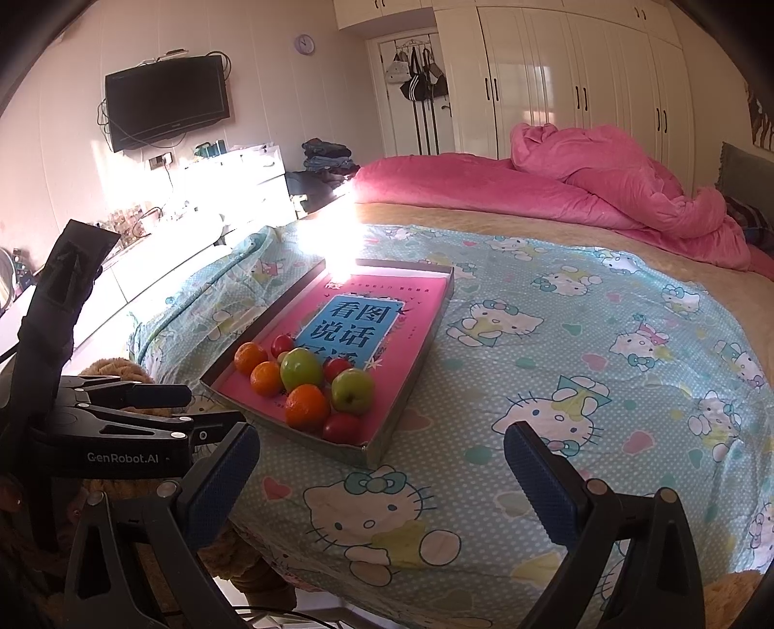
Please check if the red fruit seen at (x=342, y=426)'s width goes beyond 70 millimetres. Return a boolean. false
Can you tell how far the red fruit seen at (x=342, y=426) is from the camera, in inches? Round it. 9 inches
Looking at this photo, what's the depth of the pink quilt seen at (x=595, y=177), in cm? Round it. 59 centimetres
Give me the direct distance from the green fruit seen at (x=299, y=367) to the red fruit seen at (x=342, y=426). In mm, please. 74 millimetres
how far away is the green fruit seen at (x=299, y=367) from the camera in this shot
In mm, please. 273 millimetres
